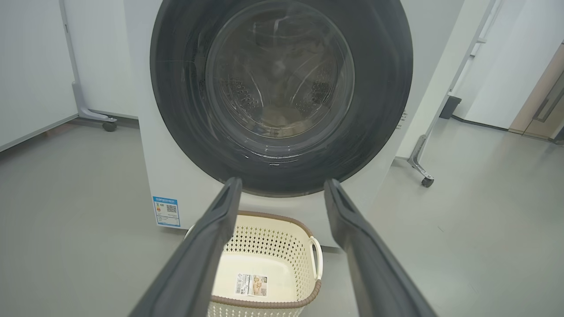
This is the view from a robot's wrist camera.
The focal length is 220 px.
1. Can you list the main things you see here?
washing machine, basket, gripper fingers, wheeled stands
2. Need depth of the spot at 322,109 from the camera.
48.0 centimetres.
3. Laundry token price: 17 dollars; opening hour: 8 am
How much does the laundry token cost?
The laundry token costs 17 dollars.
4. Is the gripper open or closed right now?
The gripper is open, with a gap between its two fingers.
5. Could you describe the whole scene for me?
A white front-loading machine with a big dark round door stands on a smooth grey floor. A cream basket with a brown rim sits in front of it, and two dark gripper fingers reach in from the bottom. White panels and casters can be seen on either side.
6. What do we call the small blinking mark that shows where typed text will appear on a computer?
The cursor
